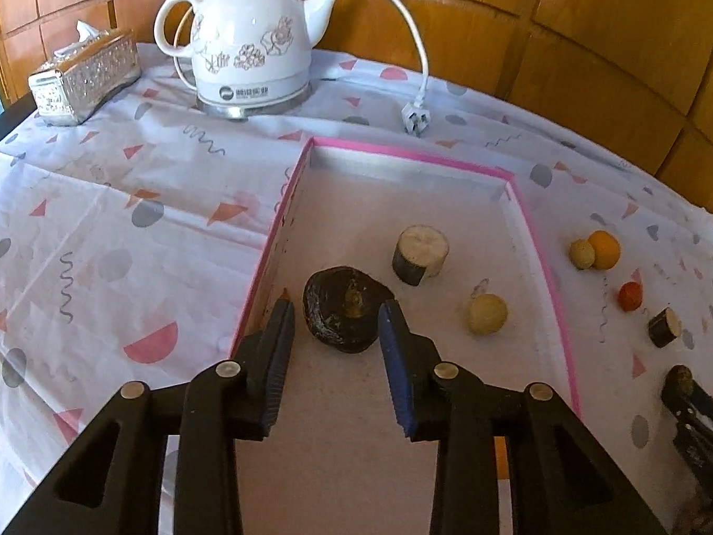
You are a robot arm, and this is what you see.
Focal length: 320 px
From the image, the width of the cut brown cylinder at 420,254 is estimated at 0.033 m.
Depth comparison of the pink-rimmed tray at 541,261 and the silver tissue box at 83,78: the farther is the silver tissue box.
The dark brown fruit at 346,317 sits 0.156 m from the camera.
